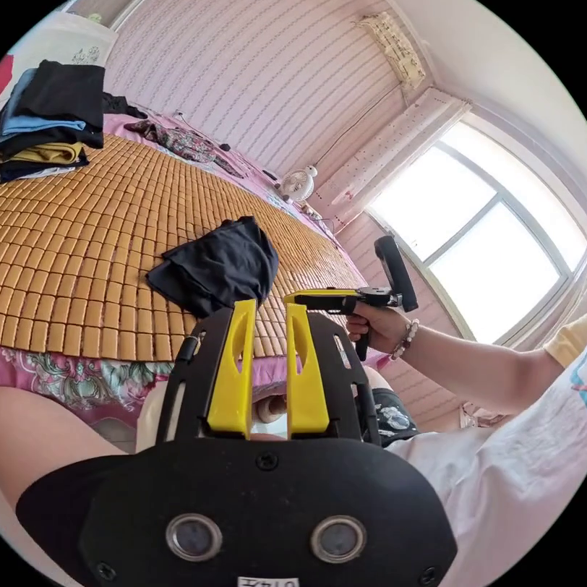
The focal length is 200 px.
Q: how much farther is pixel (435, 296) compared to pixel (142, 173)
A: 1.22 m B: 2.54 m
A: A
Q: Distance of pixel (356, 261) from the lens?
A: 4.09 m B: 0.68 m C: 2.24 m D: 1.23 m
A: C
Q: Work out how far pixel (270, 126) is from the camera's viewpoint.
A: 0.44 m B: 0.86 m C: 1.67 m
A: C
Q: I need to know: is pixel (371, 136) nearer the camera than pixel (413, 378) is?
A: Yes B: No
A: B
